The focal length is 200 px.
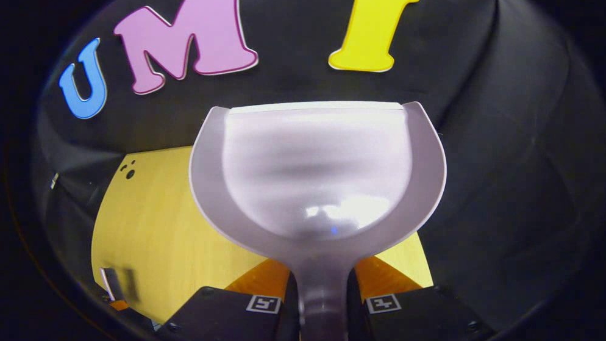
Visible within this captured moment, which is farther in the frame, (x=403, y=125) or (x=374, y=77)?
(x=374, y=77)

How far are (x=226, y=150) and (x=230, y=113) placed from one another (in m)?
0.045

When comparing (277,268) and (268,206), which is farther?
(268,206)

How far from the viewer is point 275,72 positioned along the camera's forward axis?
1.160ft

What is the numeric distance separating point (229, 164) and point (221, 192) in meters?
0.032

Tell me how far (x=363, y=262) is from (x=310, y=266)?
1.32 inches

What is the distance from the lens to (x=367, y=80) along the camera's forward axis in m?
0.376

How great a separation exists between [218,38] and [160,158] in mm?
496

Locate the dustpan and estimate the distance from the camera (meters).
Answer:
[319, 171], 0.162 meters

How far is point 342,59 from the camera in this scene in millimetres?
327

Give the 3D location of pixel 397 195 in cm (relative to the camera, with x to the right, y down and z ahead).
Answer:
(7.8, 2.5, 14.8)

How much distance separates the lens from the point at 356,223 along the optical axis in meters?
0.144

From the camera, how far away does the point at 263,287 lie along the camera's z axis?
0.278 feet

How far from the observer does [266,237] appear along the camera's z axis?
13.8 centimetres

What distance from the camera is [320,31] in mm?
267

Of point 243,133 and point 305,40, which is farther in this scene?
point 305,40

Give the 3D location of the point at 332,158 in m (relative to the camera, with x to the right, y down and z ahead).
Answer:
(0.025, -0.012, 0.163)

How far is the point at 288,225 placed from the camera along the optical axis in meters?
0.150
